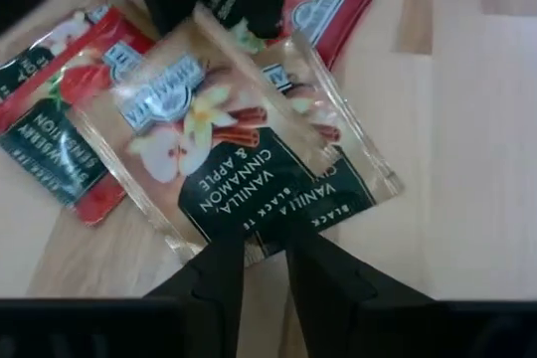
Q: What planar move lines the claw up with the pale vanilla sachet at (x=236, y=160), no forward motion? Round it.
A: 0 inches to the left and 1 inch up
